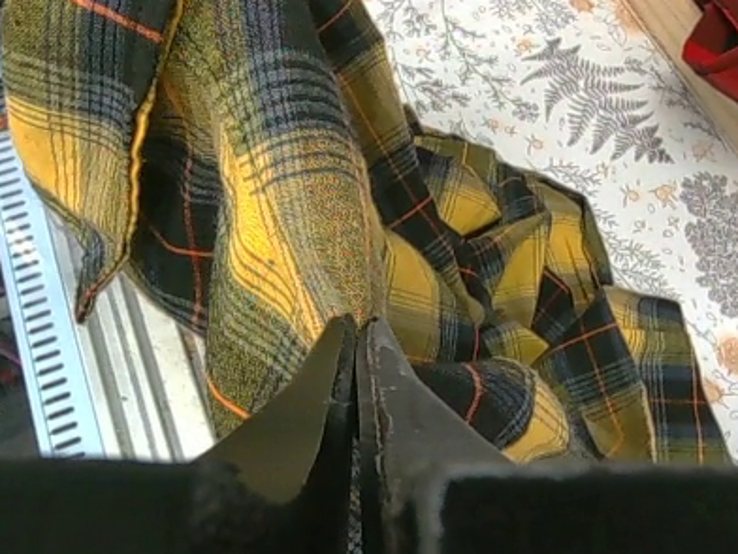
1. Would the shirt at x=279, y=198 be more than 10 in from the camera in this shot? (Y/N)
N
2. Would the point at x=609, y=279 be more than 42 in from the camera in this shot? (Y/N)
N
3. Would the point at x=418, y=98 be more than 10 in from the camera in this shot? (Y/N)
Y
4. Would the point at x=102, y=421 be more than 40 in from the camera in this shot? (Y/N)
N
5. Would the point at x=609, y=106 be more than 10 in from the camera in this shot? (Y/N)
Y
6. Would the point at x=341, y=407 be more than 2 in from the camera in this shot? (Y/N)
Y
